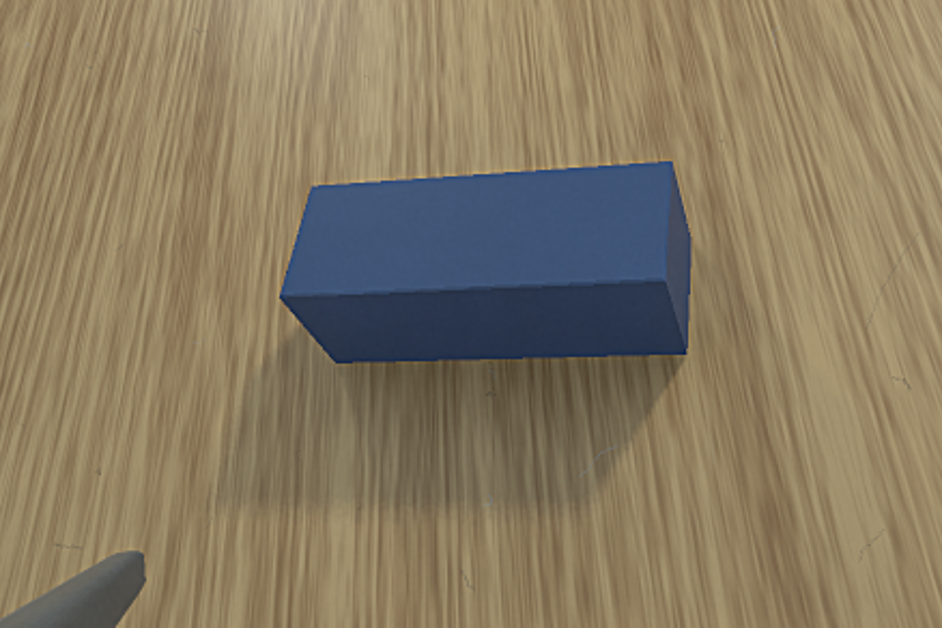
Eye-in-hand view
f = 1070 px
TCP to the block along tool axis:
194 millimetres
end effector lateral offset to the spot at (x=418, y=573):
left by 47 millimetres
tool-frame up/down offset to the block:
up by 1 millimetre
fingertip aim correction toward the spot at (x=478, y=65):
left by 42 millimetres, then up by 60 millimetres
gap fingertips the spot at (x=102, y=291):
340 millimetres
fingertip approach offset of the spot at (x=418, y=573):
176 millimetres
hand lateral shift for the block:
left by 24 millimetres
